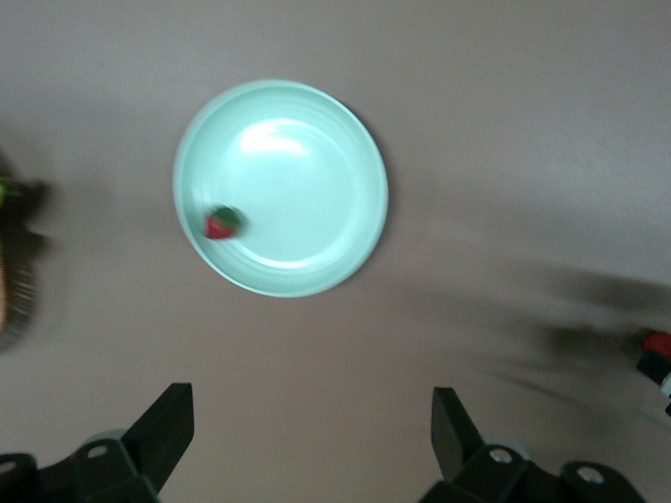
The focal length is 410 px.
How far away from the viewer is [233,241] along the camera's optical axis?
410 mm

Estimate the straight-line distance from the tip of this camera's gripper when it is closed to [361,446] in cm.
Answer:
34.1

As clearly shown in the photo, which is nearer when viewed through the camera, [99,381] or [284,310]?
[284,310]

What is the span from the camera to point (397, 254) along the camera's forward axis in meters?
0.402

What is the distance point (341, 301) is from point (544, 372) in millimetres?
224

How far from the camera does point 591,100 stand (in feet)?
1.150

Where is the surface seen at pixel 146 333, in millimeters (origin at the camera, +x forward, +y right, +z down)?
(457, -218, 88)

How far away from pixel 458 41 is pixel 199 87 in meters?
0.240

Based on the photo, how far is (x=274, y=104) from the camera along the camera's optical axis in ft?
1.209

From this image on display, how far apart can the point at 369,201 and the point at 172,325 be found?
25.9 cm

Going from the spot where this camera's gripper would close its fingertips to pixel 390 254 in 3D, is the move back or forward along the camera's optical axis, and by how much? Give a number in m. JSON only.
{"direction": "forward", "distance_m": 0.239}

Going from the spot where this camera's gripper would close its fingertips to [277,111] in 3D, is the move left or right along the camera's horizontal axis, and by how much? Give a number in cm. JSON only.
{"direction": "left", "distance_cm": 4.6}

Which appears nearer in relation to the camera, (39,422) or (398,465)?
(398,465)

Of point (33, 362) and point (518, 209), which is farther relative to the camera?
point (33, 362)

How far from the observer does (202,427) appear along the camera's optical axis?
1.581ft

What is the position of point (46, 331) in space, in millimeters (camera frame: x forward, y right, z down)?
(471, -342, 88)

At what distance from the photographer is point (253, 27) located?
36.5 centimetres

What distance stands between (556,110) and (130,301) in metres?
0.468

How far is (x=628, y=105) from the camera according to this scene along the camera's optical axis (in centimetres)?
34.9

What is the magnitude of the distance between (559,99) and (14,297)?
1.986 feet

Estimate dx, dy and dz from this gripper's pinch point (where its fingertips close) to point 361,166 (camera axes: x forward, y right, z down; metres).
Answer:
(0.209, 0.031, -0.145)

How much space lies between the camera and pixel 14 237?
1.453ft

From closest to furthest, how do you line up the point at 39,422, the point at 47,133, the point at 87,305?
the point at 47,133
the point at 87,305
the point at 39,422

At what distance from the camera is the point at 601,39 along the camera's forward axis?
33.9 centimetres

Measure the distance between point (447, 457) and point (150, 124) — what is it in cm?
39.7

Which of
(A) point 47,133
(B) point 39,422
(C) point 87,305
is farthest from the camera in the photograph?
(B) point 39,422

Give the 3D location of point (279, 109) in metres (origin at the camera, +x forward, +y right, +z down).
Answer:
(0.370, -0.054, -0.134)
